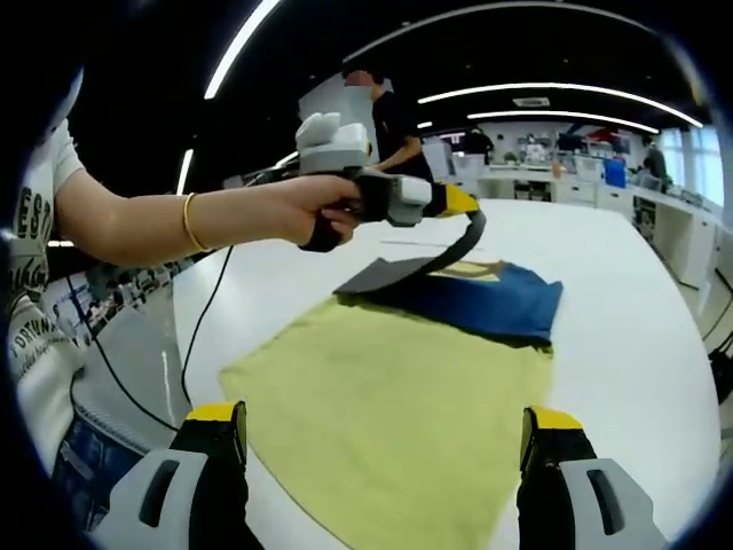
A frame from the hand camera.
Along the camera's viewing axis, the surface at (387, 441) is 0.173 metres out.
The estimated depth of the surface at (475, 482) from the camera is 0.123 metres.
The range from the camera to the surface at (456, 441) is 0.158 metres.
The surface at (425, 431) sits 0.174 metres from the camera.
